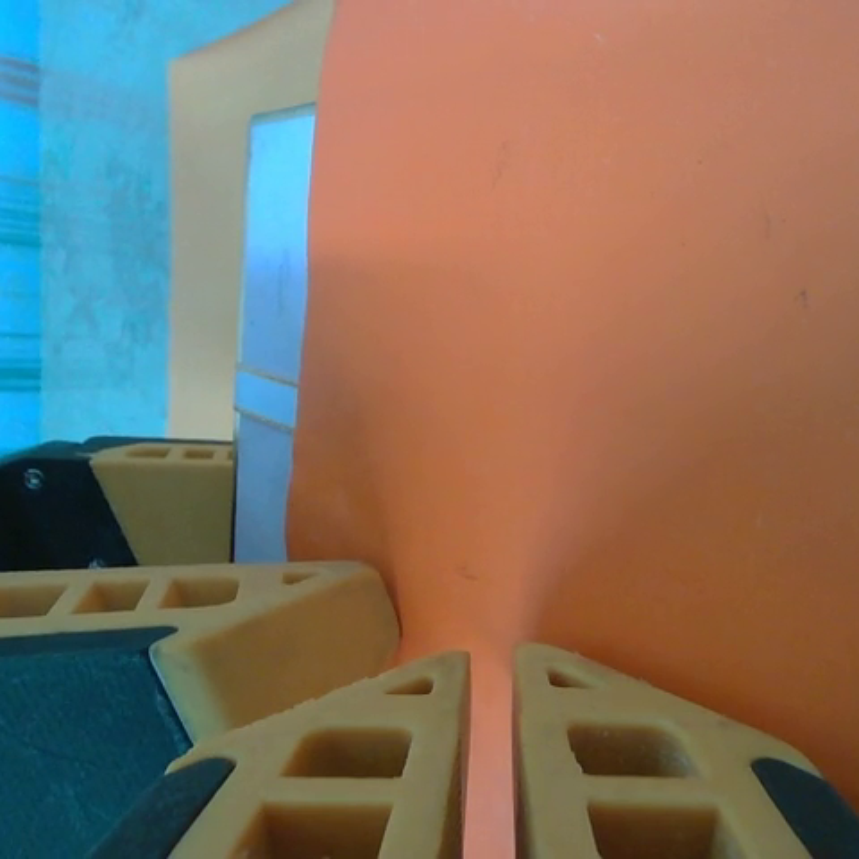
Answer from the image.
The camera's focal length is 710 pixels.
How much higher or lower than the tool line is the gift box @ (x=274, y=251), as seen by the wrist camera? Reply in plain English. Go 1.6 inches up.
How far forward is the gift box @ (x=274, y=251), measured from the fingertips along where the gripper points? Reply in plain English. Around 2.6 inches to go.
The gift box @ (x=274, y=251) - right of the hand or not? No
